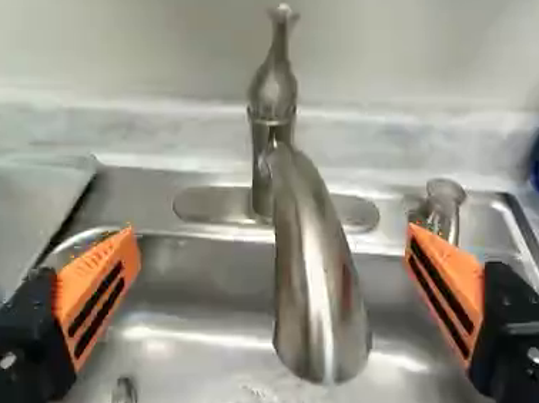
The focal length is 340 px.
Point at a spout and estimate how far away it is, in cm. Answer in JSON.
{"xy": [321, 339], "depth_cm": 15.9}
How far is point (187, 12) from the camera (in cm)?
38.3
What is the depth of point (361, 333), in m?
0.165
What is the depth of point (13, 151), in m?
0.515
